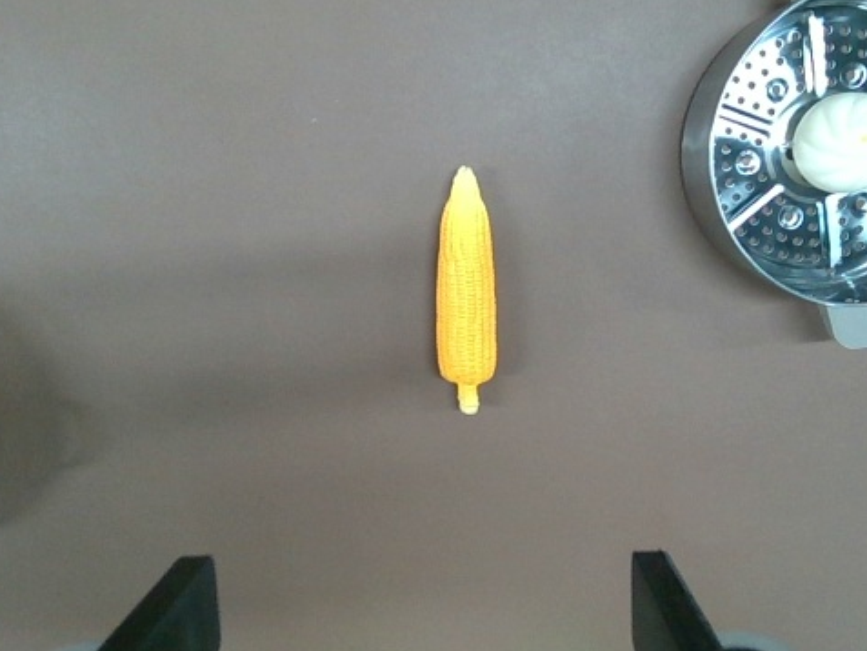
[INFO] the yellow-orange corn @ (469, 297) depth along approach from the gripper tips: 412 mm.
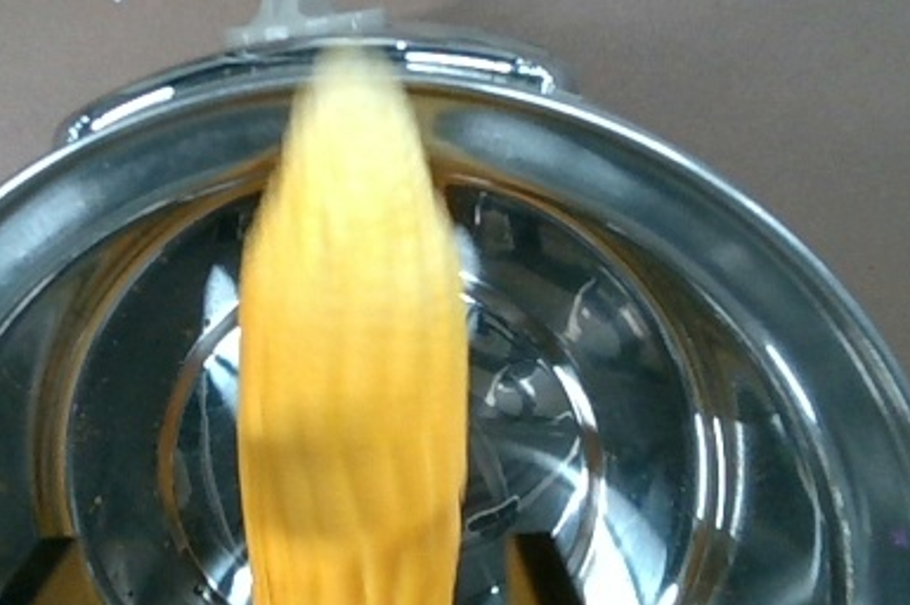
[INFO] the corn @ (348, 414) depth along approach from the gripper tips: 16 mm.
